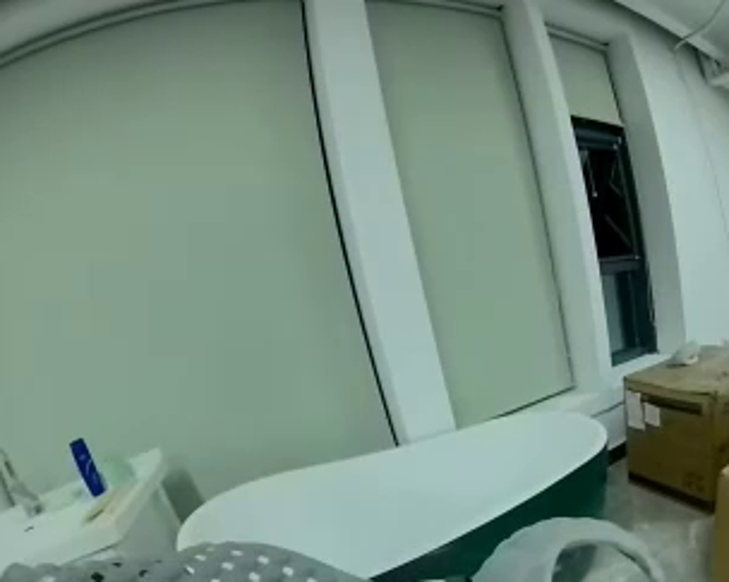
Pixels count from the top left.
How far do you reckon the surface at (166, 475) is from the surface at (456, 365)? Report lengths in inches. 46.4 in.
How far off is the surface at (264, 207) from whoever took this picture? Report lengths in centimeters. 143.4 cm.
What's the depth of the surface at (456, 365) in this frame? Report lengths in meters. 1.440 m.
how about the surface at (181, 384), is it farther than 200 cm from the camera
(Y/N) N.
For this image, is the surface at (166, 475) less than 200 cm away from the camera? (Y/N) Y.
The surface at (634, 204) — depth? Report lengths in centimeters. 178.3 cm.
